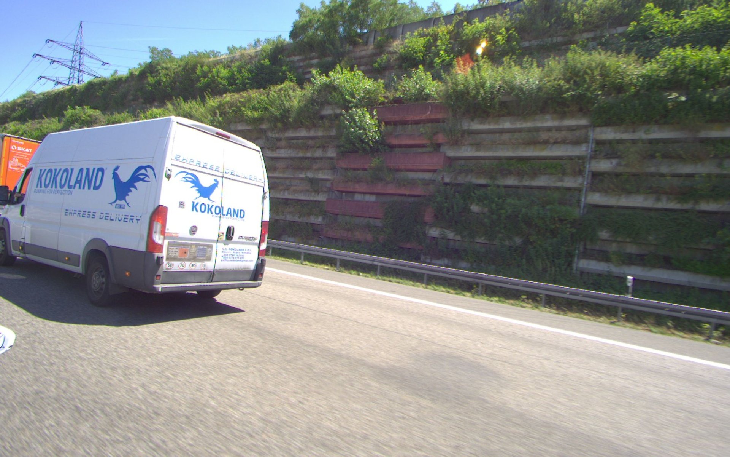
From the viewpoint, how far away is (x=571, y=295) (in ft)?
36.4

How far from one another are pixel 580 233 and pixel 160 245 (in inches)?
546

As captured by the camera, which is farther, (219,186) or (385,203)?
(385,203)

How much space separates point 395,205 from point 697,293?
37.5 ft

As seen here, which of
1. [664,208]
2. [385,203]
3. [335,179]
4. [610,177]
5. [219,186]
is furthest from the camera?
[335,179]

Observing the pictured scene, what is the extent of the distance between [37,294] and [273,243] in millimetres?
3997

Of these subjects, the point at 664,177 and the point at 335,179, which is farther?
the point at 335,179

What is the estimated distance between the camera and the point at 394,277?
1594cm

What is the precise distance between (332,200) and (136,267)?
1527 cm

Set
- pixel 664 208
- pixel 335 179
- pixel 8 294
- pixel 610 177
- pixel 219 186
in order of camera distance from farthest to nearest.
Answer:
1. pixel 335 179
2. pixel 610 177
3. pixel 664 208
4. pixel 8 294
5. pixel 219 186

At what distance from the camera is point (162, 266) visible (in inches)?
181

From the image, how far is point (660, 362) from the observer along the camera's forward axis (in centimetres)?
659

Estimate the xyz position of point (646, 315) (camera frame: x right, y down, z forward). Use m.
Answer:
(8.59, 2.26, 11.49)

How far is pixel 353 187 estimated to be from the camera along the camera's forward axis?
19751 millimetres

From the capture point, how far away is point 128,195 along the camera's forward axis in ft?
16.9

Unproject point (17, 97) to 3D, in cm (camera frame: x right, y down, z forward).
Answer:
(-6331, -2465, 6798)

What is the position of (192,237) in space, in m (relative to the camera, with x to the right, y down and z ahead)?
(-2.02, -0.02, 4.35)

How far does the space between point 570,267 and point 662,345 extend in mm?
6034

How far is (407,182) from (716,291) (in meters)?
12.0

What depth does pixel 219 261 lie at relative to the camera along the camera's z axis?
4375mm

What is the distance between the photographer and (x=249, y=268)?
4886 mm

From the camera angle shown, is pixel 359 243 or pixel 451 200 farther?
pixel 359 243

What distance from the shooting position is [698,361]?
7.19 metres
